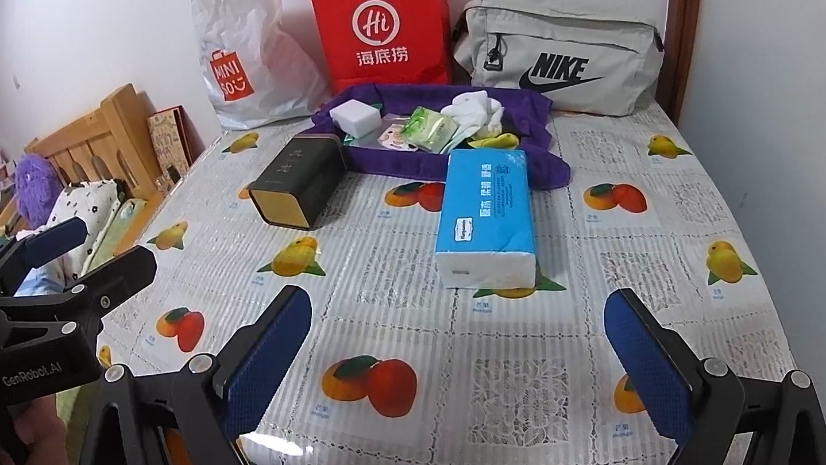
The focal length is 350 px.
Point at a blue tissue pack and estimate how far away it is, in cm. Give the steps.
Pixel: (489, 215)
Opposite edges: (439, 220), (533, 217)
Size in the image = √((533 - 439)² + (220 - 217)²) = 94 px
True size ≈ 8.6 cm
Distance = focal length × true size / size in the image = 350 × 8.6 / 94 = 32.0 cm
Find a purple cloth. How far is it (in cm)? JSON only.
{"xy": [394, 163], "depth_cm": 46.1}
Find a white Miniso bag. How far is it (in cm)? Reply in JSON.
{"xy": [244, 45], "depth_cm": 48.8}
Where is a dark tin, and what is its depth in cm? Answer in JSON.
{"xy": [299, 183], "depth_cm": 38.0}
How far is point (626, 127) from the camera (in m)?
0.543
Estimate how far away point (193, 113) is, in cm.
78.6
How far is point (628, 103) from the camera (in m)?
0.556
